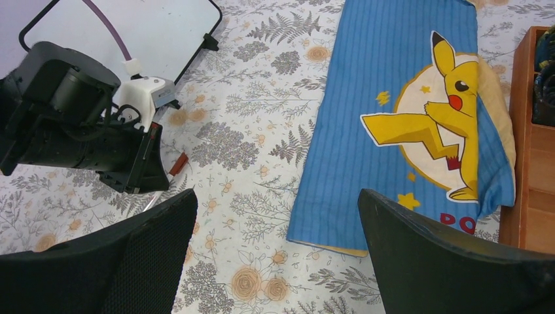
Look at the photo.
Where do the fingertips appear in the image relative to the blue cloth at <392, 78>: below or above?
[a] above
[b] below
[b] below
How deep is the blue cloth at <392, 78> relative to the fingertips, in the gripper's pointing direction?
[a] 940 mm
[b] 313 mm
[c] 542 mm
[b] 313 mm
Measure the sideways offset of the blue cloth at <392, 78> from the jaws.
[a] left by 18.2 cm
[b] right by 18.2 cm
[b] right by 18.2 cm
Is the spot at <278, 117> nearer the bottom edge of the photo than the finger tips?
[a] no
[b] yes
[a] no
